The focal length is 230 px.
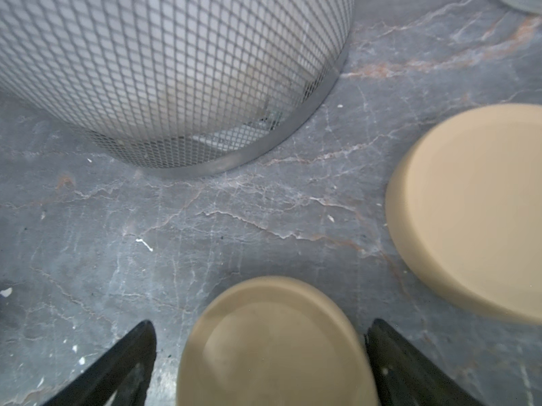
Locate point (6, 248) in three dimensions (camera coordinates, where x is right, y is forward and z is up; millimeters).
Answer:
(-208, 170, -33)

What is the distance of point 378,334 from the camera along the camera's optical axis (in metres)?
0.090

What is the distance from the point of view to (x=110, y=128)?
0.108 meters

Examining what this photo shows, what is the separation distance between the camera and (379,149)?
128 millimetres

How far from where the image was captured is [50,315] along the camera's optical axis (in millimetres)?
144

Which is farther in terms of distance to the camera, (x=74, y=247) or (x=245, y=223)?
(x=74, y=247)

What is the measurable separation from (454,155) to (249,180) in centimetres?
10.0

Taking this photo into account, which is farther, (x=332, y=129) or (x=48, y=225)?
(x=48, y=225)

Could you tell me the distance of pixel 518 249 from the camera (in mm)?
87

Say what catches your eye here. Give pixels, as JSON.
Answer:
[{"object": "tan lid", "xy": [274, 344]}, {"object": "mesh bin", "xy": [155, 70]}]

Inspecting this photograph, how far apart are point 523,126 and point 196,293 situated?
0.168 meters

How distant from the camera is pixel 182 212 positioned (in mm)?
144

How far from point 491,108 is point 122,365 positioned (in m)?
0.170

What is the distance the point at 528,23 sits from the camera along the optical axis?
0.129 m

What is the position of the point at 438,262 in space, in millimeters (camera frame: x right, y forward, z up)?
(65, 91, -21)

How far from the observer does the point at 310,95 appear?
130 millimetres

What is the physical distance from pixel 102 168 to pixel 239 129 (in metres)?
0.123

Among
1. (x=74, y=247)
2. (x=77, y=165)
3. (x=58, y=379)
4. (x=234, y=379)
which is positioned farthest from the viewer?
(x=77, y=165)
